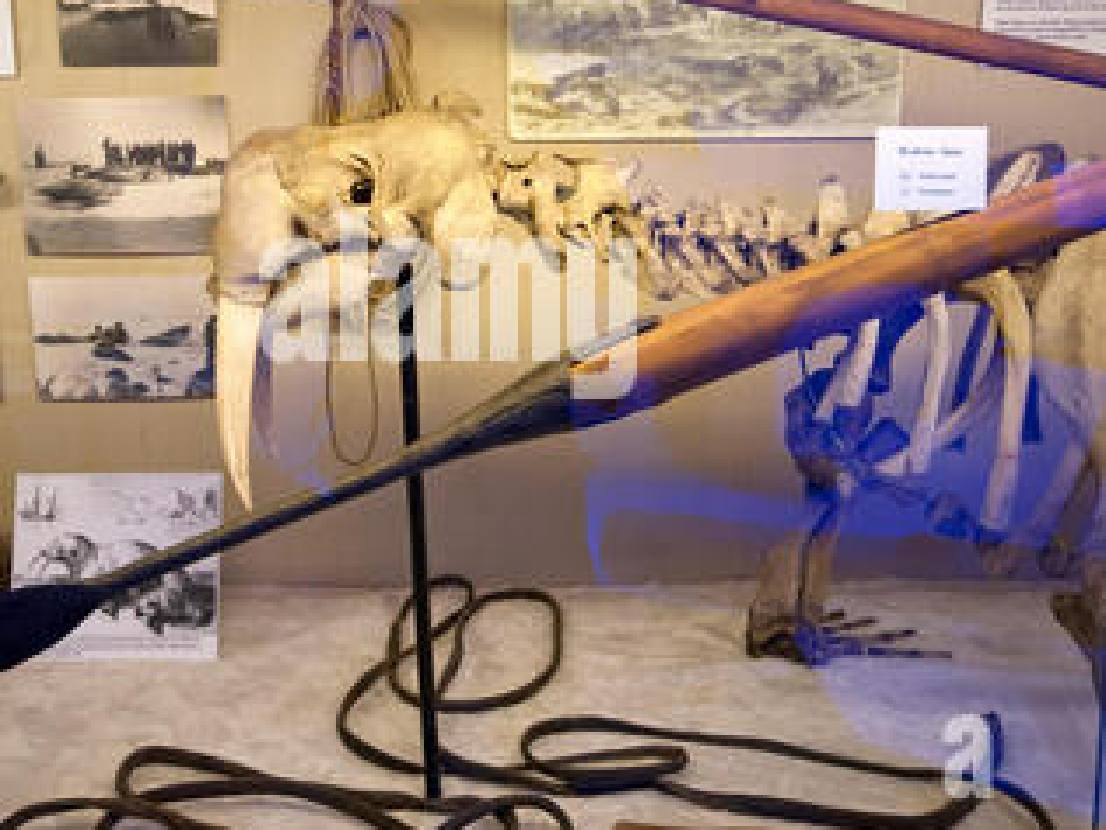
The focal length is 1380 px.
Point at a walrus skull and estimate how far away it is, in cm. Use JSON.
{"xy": [330, 211], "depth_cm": 163.4}
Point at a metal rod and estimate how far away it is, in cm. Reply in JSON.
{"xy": [421, 541], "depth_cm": 177.1}
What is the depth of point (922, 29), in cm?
161.6
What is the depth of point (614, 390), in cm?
143.1
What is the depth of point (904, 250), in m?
1.432
